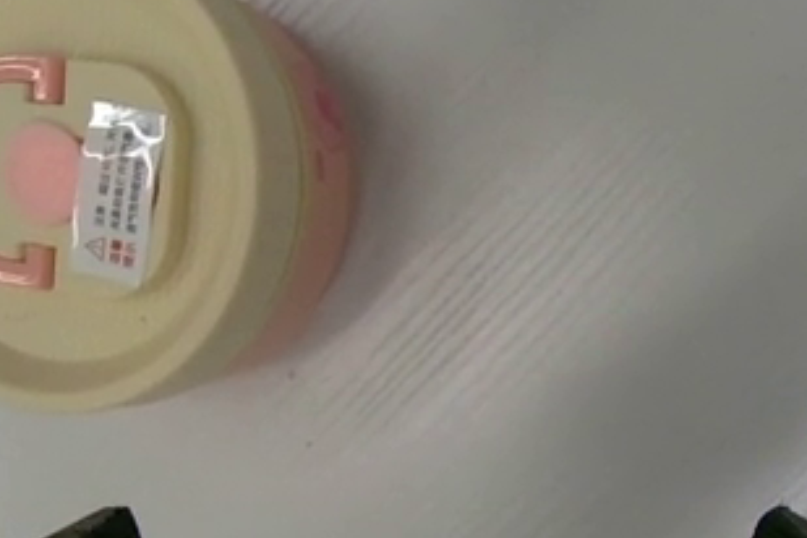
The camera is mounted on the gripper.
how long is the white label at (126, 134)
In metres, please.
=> I'd say 0.040 metres.
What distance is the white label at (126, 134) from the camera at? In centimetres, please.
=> 23.2 centimetres, roughly.
